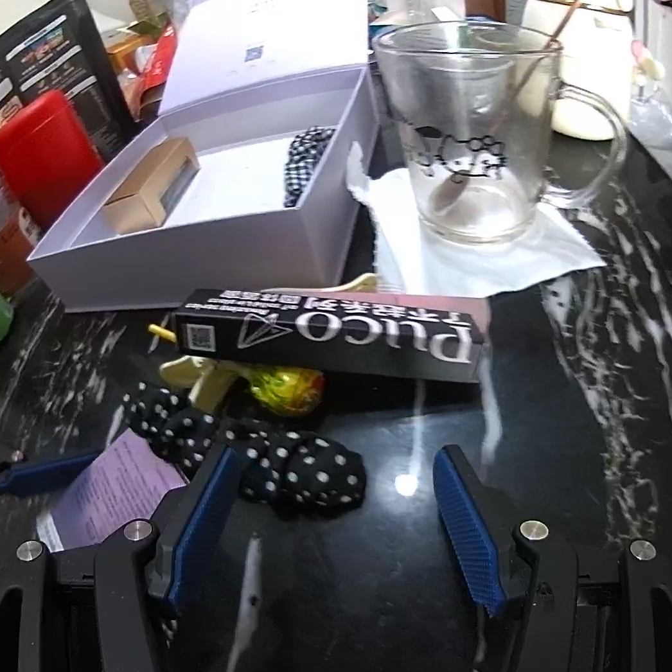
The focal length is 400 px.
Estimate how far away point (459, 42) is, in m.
0.157
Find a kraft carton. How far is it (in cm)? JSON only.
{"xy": [152, 191], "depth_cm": 26.9}
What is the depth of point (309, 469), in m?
0.130
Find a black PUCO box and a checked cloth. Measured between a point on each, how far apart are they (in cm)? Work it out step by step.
Black PUCO box: pixel (332, 338), depth ~ 13.9 cm
Checked cloth: pixel (306, 159), depth ~ 24.5 cm
Offset across the image ~ 12.4 cm
Depth offset = 24.5 - 13.9 = 10.6 cm
Distance = sqrt(offset across the image**2 + depth offset**2) = sqrt(12.4**2 + 10.6**2) = 16.3 cm
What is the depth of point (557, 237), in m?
0.189
